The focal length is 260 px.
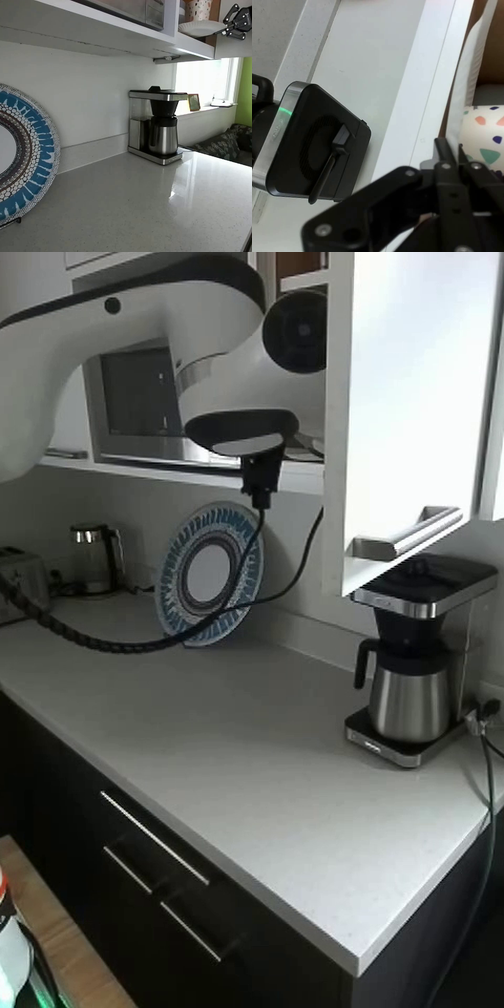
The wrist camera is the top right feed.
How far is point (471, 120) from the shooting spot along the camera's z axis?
173mm

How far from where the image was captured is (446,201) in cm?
9.1

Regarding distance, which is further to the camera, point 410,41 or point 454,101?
point 410,41

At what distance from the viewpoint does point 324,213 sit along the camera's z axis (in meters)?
0.094

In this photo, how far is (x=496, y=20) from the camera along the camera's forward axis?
28.2cm

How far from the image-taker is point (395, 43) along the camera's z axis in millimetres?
694

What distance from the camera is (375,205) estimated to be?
0.097m

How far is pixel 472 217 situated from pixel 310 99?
0.340 m

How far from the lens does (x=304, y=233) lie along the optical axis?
0.083 m

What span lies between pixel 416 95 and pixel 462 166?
0.435 ft

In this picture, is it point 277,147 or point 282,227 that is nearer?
point 277,147

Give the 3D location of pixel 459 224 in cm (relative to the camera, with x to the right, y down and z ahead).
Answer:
(2.6, 3.1, 7.8)

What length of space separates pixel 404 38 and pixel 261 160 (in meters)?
0.488

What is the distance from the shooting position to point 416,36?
26.5 cm

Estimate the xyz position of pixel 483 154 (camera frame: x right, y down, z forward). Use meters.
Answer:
(0.070, 0.019, 0.165)

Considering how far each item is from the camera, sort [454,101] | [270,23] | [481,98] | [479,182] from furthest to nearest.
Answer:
[270,23], [481,98], [454,101], [479,182]

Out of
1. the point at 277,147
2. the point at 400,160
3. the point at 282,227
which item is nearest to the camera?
the point at 400,160

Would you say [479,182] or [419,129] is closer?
[479,182]

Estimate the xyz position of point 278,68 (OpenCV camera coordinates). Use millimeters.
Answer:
(-286, -166, 769)

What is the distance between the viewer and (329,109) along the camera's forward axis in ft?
1.429

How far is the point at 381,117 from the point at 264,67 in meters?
0.352

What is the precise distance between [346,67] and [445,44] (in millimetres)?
501

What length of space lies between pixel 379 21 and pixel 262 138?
48.1 centimetres
